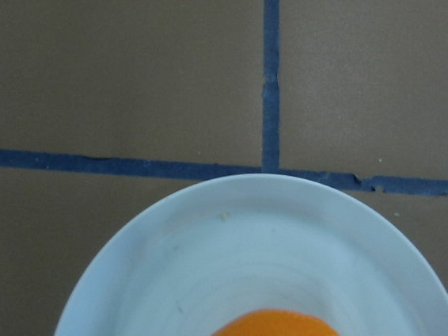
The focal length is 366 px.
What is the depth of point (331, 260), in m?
0.19
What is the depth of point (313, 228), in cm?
19.1
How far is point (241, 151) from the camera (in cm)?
20.6
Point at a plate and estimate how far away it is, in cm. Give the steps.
Location: (137, 262)
Edges: (81, 277), (437, 277)
Span in the image = 437 - 81 = 356 px
Real span ≈ 16.7 cm
Depth = focal length · real span / span in the image = 366 · 16.7 / 356 = 17.2 cm
